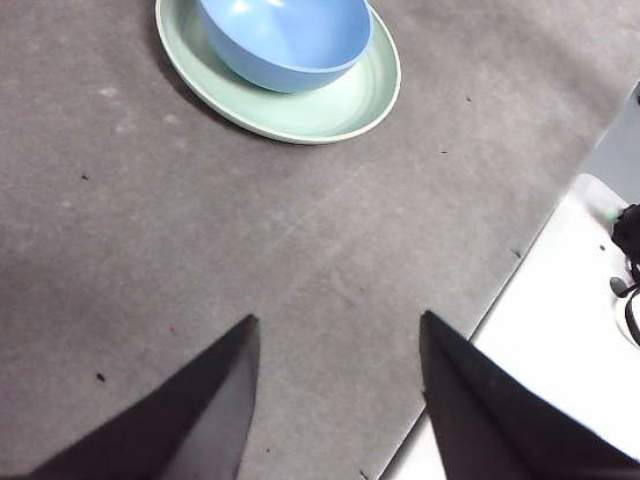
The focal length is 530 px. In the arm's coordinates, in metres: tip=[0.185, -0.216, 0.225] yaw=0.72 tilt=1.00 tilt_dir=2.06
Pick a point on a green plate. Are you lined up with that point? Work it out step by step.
Green plate: at (350, 107)
Spot straight below the gripper: (216, 463)
Error right in the picture ~ 0.072 m
Error up in the picture ~ 0.268 m
Picture right, in the arm's axes = (cos(yaw), sin(yaw)) = (cos(0.72), sin(0.72)) = (0.752, 0.659)
Picture up, in the arm's axes = (-sin(yaw), cos(yaw)) = (-0.659, 0.752)
Move = error right * picture right + error up * picture up = 0.072 * (0.752, 0.659) + 0.268 * (-0.659, 0.752) = (-0.122, 0.249) m
Target = tip + move = (0.185, -0.216) + (-0.122, 0.249) = (0.063, 0.033) m
Distance to move = sqrt((-0.122)**2 + 0.249**2) = 0.277 m
Lined up (within 0.02 m)? 0.277 >= 0.02, so no
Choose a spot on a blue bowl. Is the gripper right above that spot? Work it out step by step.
Blue bowl: at (281, 9)
Spot straight below the gripper: (216, 463)
Error right in the picture ~ 0.003 m
Error up in the picture ~ 0.345 m
Picture right, in the arm's axes = (cos(yaw), sin(yaw)) = (cos(0.72), sin(0.72)) = (0.752, 0.659)
Picture up, in the arm's axes = (-sin(yaw), cos(yaw)) = (-0.659, 0.752)
Move = error right * picture right + error up * picture up = 0.003 * (0.752, 0.659) + 0.345 * (-0.659, 0.752) = (-0.225, 0.261) m
Target = tip + move = (0.185, -0.216) + (-0.225, 0.261) = (-0.040, 0.045) m
Distance to move = sqrt((-0.225)**2 + 0.261**2) = 0.345 m
Lined up (within 0.02 m)? 0.345 >= 0.02, so no
